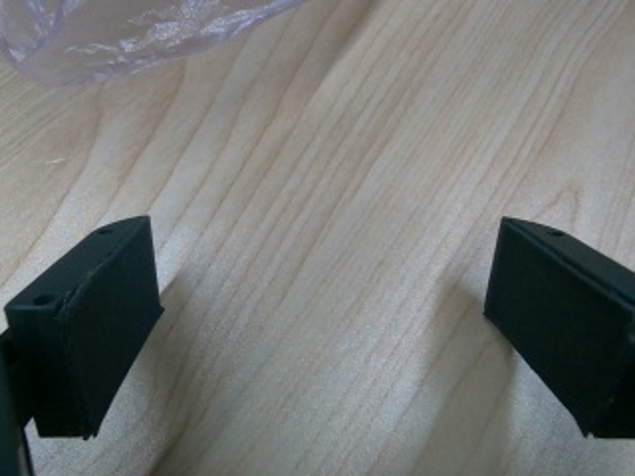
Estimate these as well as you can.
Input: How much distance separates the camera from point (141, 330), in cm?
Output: 8.7 centimetres
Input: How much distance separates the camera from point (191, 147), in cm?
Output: 12.1 centimetres
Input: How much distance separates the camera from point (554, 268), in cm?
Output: 7.5 centimetres
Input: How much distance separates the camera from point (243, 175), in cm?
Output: 11.7 centimetres
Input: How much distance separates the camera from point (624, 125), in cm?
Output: 13.3 centimetres
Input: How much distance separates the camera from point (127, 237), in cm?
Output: 7.7 centimetres
